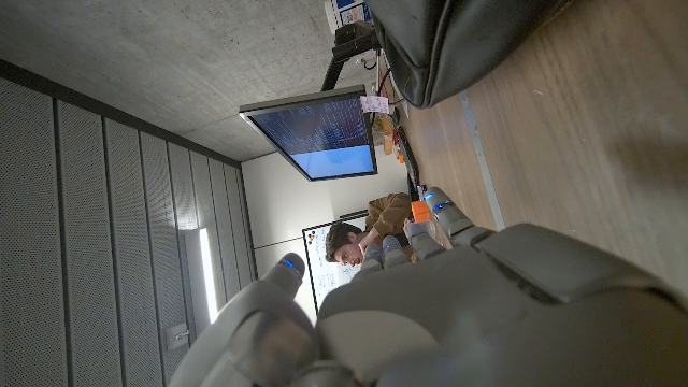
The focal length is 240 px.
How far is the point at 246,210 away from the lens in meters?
2.460

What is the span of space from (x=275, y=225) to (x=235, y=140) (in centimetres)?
81.4

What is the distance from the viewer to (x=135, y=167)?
1480mm

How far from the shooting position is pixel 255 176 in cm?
250.6

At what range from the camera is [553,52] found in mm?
133

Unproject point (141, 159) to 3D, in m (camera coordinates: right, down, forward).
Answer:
(-1.308, -0.270, 1.529)

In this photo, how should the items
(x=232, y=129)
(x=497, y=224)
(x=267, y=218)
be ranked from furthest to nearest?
(x=267, y=218), (x=232, y=129), (x=497, y=224)

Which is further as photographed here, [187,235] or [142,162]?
[187,235]

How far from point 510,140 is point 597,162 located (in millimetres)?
77

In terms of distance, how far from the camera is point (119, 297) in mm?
1238

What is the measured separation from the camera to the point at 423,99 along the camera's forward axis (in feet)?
0.706

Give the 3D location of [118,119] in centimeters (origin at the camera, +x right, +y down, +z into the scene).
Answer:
(-136.9, -47.6, 144.1)

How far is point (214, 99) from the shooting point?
60.08 inches

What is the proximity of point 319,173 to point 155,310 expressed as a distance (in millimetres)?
1221

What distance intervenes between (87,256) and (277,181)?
1486 millimetres

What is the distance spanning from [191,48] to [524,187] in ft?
4.845

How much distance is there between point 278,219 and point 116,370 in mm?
1448

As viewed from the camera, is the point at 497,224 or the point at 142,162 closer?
the point at 497,224

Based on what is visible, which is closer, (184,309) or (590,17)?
(590,17)

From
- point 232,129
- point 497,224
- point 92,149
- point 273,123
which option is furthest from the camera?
point 232,129

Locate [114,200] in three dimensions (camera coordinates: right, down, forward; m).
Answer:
(-1.281, -0.025, 1.323)

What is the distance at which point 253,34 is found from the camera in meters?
1.148

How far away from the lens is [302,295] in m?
2.156
